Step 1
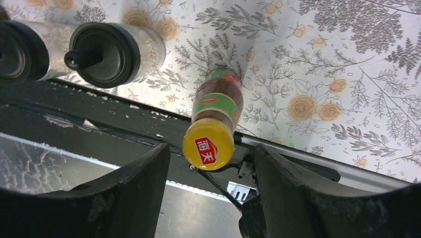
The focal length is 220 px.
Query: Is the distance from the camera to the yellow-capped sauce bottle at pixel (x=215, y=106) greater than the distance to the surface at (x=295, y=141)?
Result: no
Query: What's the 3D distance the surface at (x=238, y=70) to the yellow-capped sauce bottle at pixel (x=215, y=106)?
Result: 15.5 centimetres
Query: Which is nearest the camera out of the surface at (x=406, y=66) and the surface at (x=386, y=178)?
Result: the surface at (x=406, y=66)
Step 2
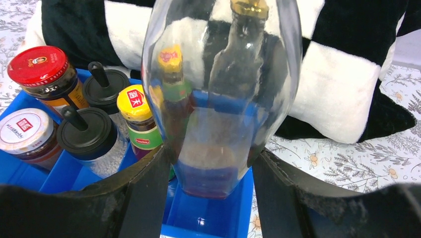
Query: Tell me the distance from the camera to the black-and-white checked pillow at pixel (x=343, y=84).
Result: 29.8 centimetres
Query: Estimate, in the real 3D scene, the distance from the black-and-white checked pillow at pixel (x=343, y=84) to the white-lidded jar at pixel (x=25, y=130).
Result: 41.8 centimetres
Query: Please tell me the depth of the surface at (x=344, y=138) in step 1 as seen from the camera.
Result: 32.4 centimetres
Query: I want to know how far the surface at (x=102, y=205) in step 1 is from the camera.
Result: 6.3 centimetres
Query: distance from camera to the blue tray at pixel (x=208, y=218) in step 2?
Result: 31.2 centimetres
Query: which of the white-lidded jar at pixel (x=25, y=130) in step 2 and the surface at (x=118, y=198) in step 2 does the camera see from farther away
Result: the white-lidded jar at pixel (x=25, y=130) in step 2
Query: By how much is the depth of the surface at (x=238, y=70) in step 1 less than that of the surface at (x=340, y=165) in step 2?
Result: 7.0 centimetres
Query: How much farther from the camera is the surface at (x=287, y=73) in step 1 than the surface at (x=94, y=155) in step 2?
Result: 4.7 centimetres
